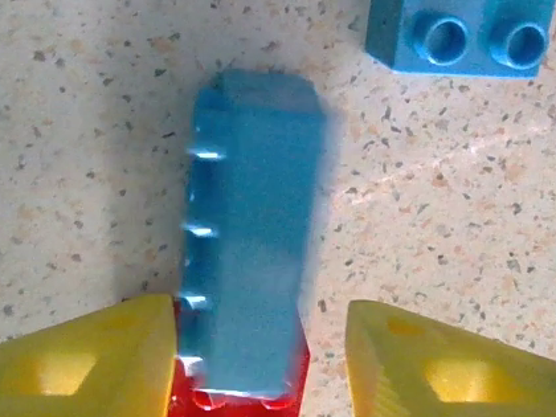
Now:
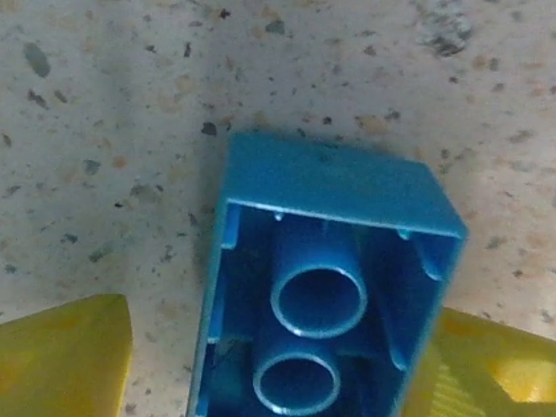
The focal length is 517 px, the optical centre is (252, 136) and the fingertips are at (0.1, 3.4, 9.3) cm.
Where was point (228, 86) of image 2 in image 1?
[48, 21]
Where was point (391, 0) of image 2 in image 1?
out of view
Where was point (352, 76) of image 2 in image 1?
[140, 7]
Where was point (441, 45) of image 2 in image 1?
out of view
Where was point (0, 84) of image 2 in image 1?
out of view
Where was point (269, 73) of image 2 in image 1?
[78, 9]
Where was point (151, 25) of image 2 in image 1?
out of view
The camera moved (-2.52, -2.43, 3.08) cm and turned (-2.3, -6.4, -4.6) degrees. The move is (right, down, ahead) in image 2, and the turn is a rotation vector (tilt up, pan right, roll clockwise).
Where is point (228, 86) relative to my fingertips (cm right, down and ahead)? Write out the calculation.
Same point in image 1: (48, 21)
Lens distortion: small
Without the rotation = (48, 21) rotated by (2.3, 6.4, 4.6) degrees = (121, -10)
Parallax in x = 121 − 228 = -107 px
Pixels from centre = 121 − 252 = -131 px
Depth = (focal length × move right − pixels from centre × move ahead) ÷ parallax = (517 × (-2.52) − (-131) × 3.08) ÷ (-107) = (-1302.84 − (-403.48)) ÷ (-107) = -899.36 ÷ (-107) = 8.4 cm
Right of the camera = (x − centre x) × depth ÷ focal length = (228 − 252) × 8.4 ÷ 517 = -0.4 cm
Down from the camera = (y − centre y) × depth ÷ focal length = (86 − 136) × 8.4 ÷ 517 = -0.8 cm
From the fingertips = (right, down, depth) − fingertips = (-0.4, -0.8, 8.4) − (0.1, 3.4, 9.3) = (-0.5, -4.2, -0.9) cm
Would the fingertips close on that exact spot? no
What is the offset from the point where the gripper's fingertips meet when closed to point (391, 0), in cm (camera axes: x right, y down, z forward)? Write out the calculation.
Same point in image 1: out of view, so can't triangulate
Depth ≈ 7.7 cm
Right of the camera = (x − centre x) × depth ÷ focal length = (391 − 252) × 7.7 ÷ 517 = 2.1 cm
Down from the camera = (y − centre y) × depth ÷ focal length = (0 − 136) × 7.7 ÷ 517 = -2.0 cm
From the fingertips = (right, down, depth) − fingertips = (2.1, -2.0, 7.7) − (0.1, 3.4, 9.3) = (2.0, -5.4, -1.6) cm
Would the fingertips close on that exact spot? no
